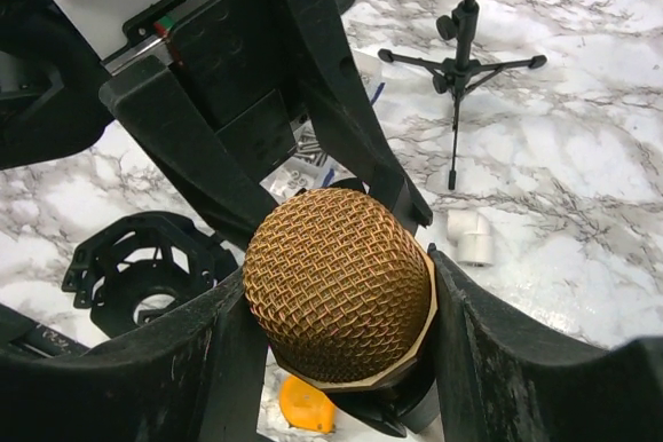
Query: Horizontally, is the gripper to the left or right of the small tripod at (462, 68) in the frame?
Result: left
Query: Horizontal direction for moving the small tripod at (462, 68) to the microphone at (339, 284)? (left/right)
Result: left
Query: Relative to the photo, should the microphone at (339, 284) be pushed down or up so it arrives at the small tripod at (462, 68)?
Result: up
Query: Judging by depth from the camera, is the small tripod at (462, 68) closer or farther than the microphone at (339, 284)?
Result: farther
